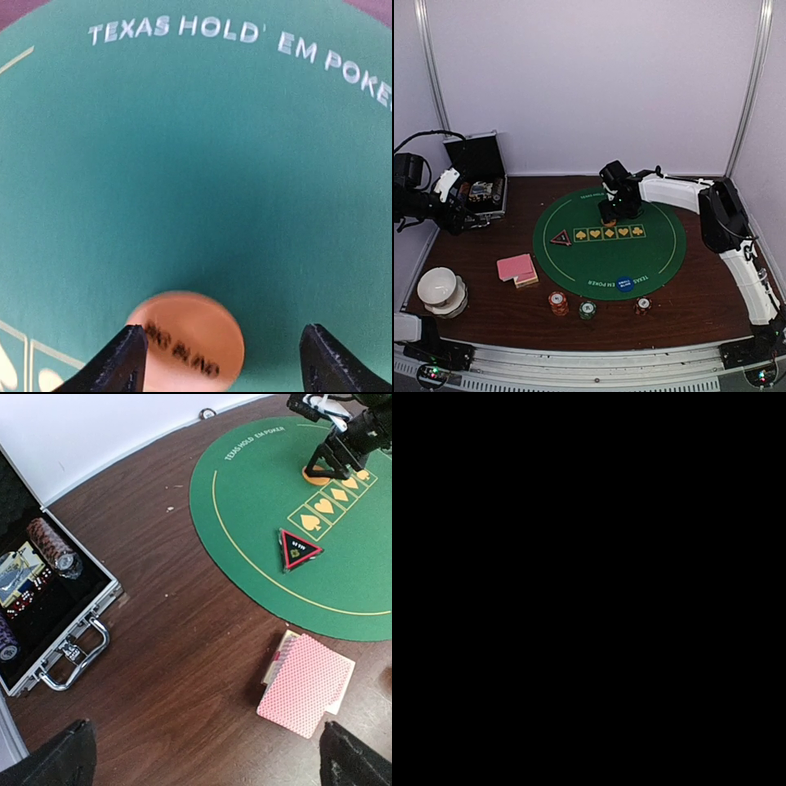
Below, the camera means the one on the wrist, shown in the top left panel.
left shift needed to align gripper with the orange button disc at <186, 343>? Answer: Yep.
